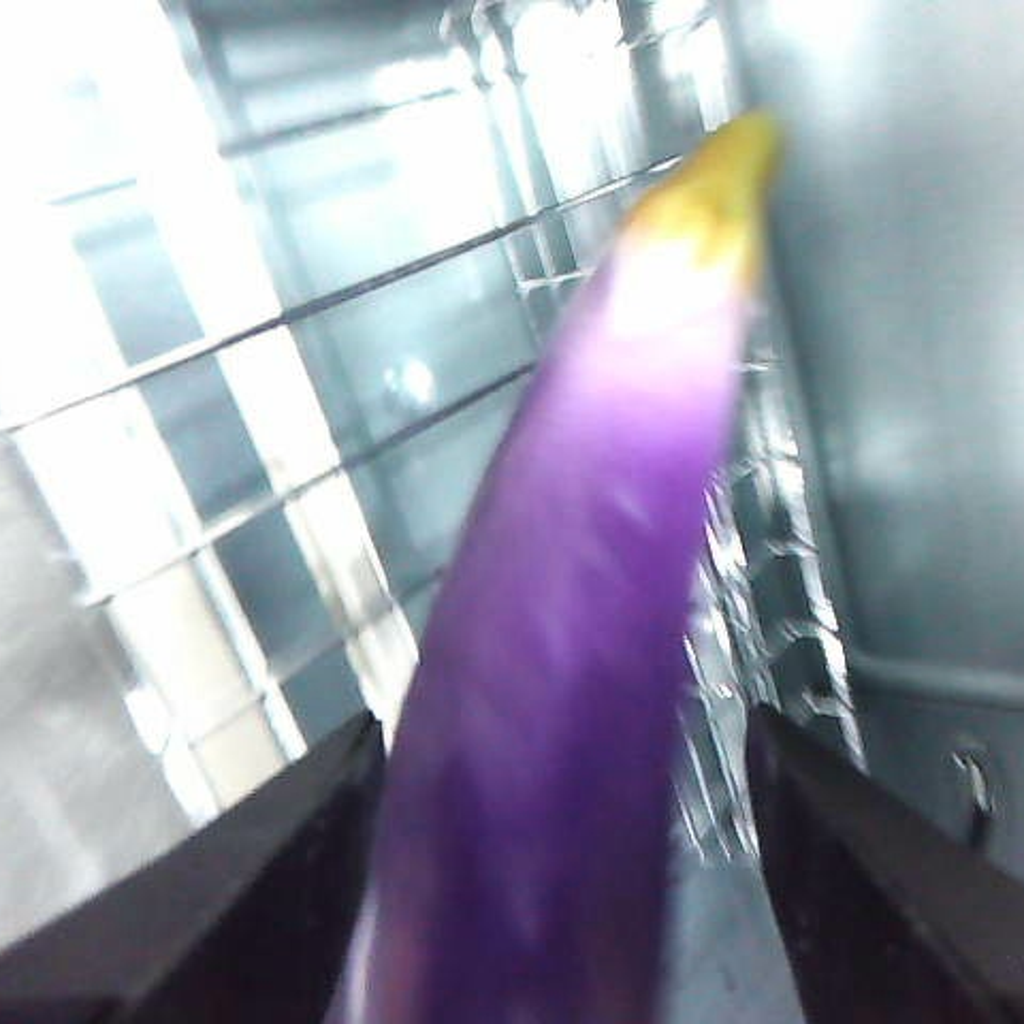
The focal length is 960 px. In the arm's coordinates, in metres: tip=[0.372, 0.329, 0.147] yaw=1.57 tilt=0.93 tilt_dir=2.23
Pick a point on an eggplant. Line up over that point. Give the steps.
Eggplant: pixel (589, 600)
Going straight down, the gripper lands at: (158, 699)
Error right in the image ≈ -0.011 m (measured in the arm's xy plane; from this camera angle, the point appears right of the landing spot)
Error up in the image ≈ 0.017 m
Image right, in the arm's axes = (cos(yaw), sin(yaw)) = (cos(1.57), sin(1.57)) = (0.001, 1.000)
Image up, in the arm's axes = (-sin(yaw), cos(yaw)) = (-1.000, 0.001)
Move = error right × image right + error up × image up = -0.011 × (0.001, 1.000) + 0.017 × (-1.000, 0.001) = (-0.017, -0.011) m
New position = tip + move = (0.372, 0.329) + (-0.017, -0.011) = (0.355, 0.318) m
Distance to move = √((-0.017)² + (-0.011)²) = 0.02025 m
Lined up before the move (within 0.02 m)? 0.02025 ≥ 0.02, so no
